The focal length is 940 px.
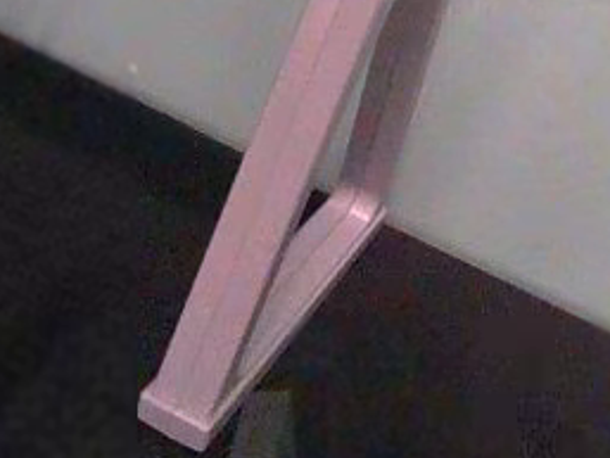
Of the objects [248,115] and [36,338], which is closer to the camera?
[36,338]

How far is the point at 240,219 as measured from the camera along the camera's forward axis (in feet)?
0.948

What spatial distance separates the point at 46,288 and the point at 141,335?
0.039m

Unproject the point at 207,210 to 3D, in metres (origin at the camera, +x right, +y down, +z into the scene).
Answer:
(-0.041, -0.009, 0.421)

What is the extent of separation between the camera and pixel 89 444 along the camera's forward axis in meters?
0.306

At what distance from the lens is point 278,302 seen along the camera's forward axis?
36.2cm

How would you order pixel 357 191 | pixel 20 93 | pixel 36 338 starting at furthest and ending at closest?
pixel 20 93, pixel 357 191, pixel 36 338

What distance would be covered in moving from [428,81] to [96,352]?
18.3 centimetres

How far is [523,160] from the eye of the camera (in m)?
0.414

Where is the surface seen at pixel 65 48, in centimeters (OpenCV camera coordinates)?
(-12.0, -9.2, 48.7)

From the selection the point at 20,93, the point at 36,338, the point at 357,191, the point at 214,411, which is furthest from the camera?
the point at 20,93

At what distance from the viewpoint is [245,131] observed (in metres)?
0.469

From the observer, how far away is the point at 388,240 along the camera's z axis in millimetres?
439

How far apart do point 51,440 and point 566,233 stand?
23.6 centimetres

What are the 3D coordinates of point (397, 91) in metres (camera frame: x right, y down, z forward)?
(0.038, -0.056, 0.379)

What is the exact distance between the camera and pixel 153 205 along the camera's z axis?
41.3 cm

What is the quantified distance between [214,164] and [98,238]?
84 mm

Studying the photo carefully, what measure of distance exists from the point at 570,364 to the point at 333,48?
0.663ft

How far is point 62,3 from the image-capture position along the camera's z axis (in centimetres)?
47.7

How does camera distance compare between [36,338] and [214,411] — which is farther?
[36,338]

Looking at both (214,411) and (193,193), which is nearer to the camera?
(214,411)

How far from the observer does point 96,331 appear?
1.133 feet

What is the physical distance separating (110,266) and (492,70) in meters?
0.179
